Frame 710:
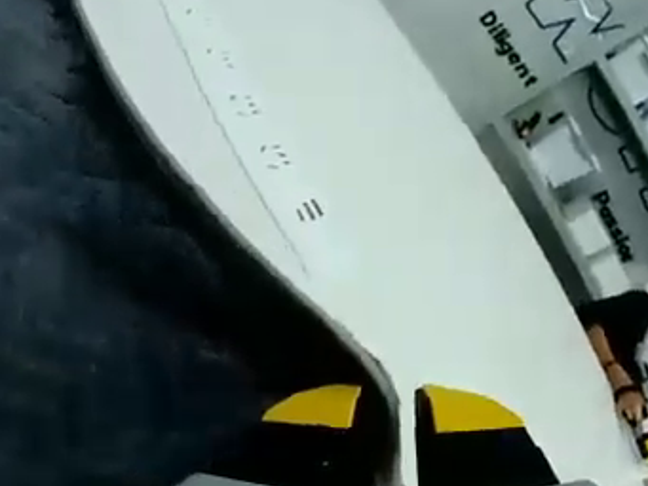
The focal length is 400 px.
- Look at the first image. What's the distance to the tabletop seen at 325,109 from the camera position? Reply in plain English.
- I'd estimate 32.0 cm.
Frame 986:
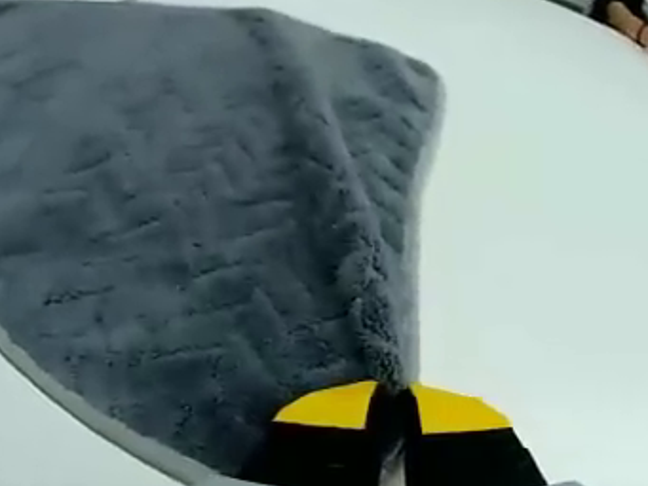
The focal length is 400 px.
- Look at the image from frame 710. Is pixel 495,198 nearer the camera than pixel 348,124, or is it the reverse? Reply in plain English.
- The closer one is pixel 348,124.
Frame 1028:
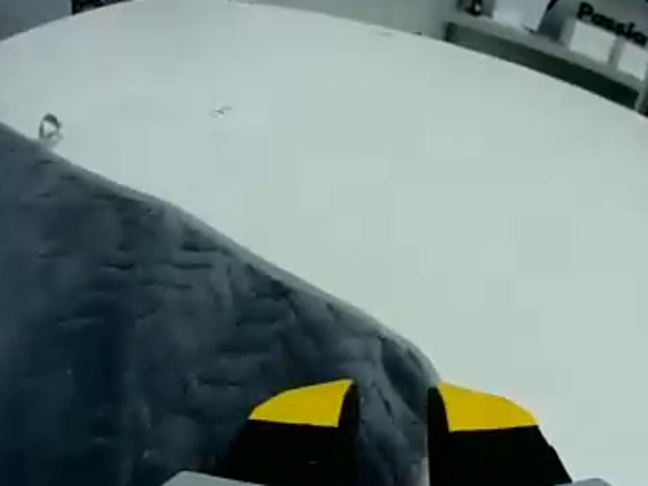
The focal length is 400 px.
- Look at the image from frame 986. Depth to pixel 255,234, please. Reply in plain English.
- The depth is 16.3 cm.
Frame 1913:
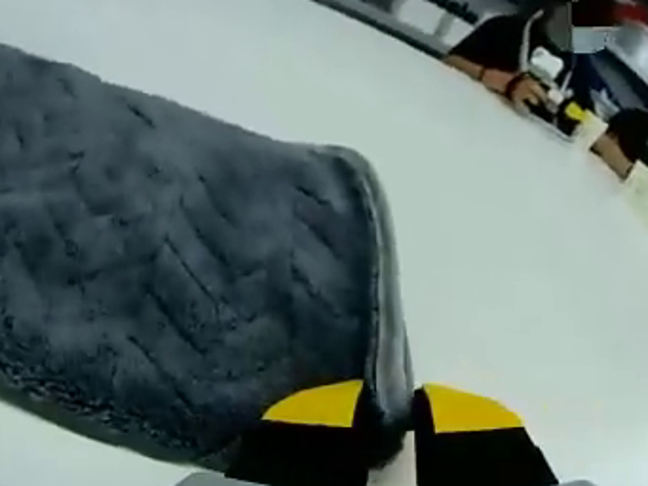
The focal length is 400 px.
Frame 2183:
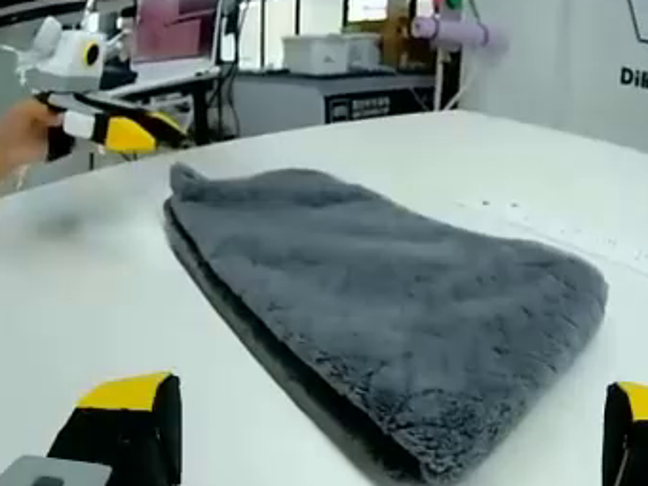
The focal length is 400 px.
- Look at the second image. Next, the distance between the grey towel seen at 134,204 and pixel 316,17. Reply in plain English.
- 28.2 cm
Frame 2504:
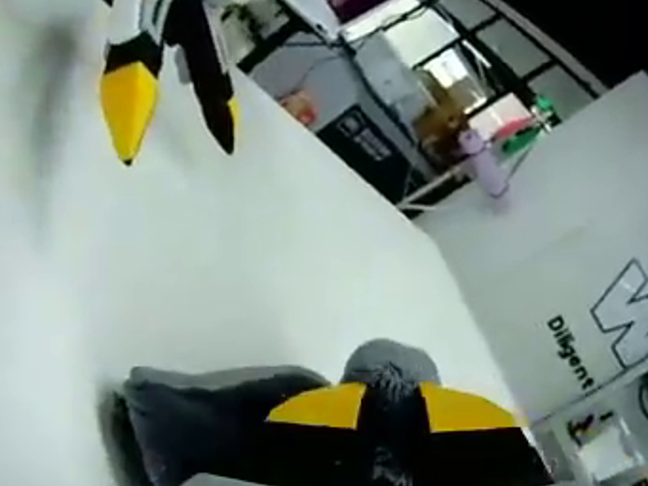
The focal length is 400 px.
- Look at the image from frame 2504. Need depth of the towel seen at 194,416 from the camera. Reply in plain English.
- Close to 18.1 cm.
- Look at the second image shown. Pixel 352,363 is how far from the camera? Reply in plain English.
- It's about 12.8 cm away.
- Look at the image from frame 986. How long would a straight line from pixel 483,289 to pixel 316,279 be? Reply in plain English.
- Close to 6.7 cm.
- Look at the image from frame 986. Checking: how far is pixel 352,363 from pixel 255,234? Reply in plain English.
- About 6.7 cm.
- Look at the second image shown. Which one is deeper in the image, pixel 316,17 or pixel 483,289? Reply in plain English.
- Pixel 316,17, I'd say.
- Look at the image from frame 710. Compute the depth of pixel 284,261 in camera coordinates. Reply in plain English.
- 21.0 cm, roughly.
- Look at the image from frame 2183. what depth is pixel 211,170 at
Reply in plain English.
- Around 56.5 cm.
